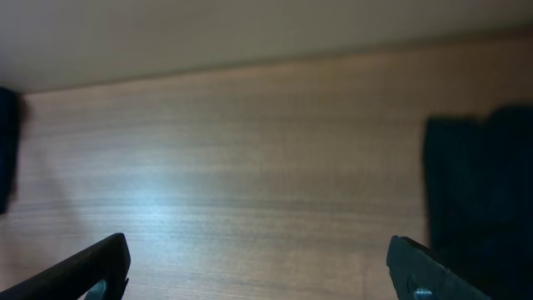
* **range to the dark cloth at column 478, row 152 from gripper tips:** 0.353 meters.
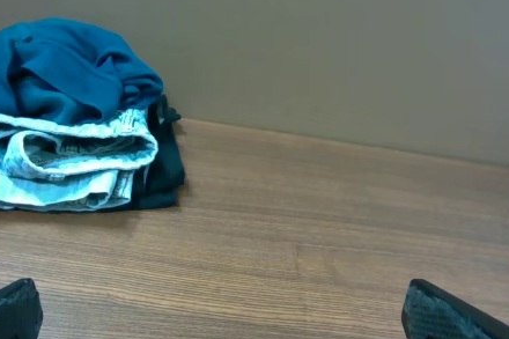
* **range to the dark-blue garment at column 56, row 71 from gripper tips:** 0.384 meters.
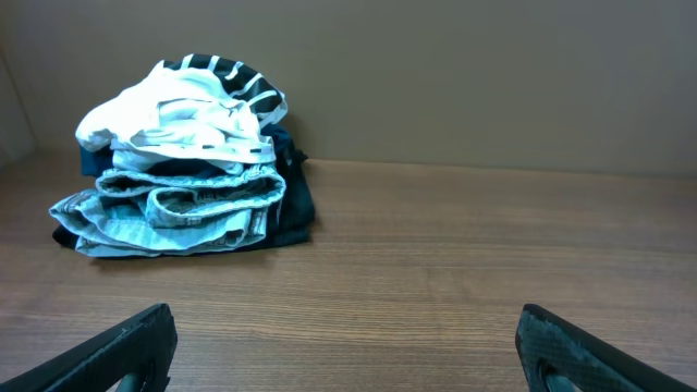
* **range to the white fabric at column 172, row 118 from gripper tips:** 0.370 meters.
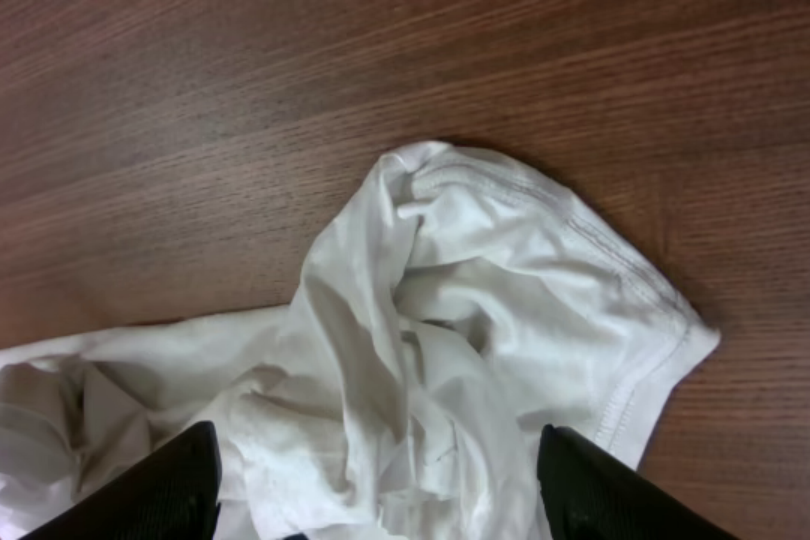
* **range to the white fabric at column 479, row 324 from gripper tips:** 0.108 meters.
